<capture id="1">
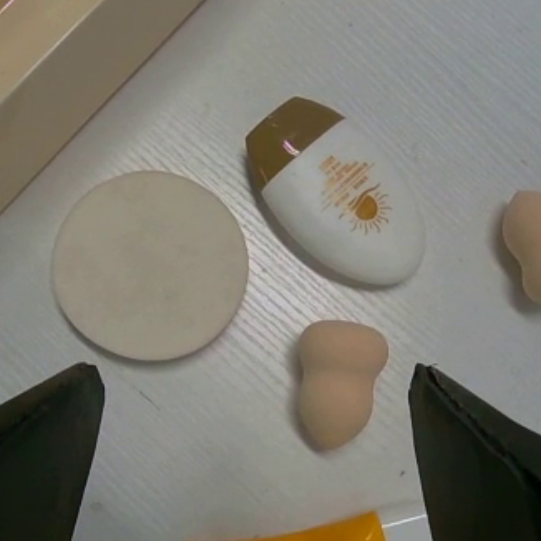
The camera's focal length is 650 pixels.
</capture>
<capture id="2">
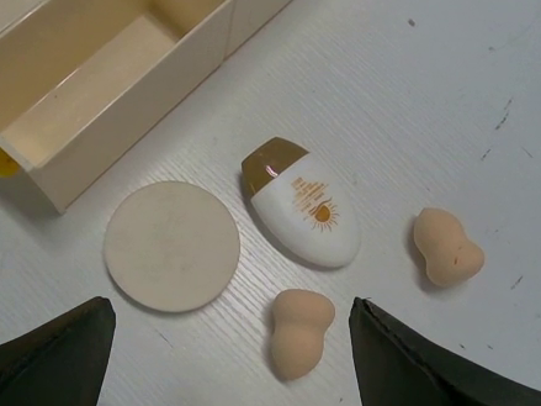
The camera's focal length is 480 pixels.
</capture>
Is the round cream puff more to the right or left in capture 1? left
